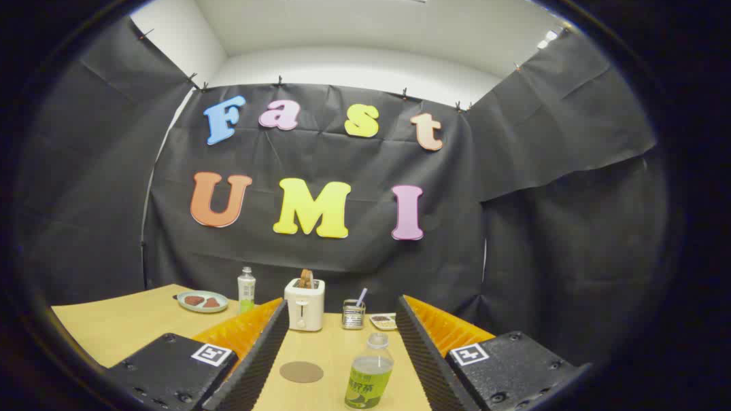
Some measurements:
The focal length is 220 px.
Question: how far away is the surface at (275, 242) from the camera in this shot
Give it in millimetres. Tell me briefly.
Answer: Approximately 874 mm.

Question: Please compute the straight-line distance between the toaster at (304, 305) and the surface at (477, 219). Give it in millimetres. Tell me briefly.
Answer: About 906 mm, straight-line.

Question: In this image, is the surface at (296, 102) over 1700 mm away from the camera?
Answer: nope

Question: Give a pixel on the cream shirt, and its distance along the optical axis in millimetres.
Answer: I can't see the cream shirt here.

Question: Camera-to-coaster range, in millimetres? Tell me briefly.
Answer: 325 mm from the camera.

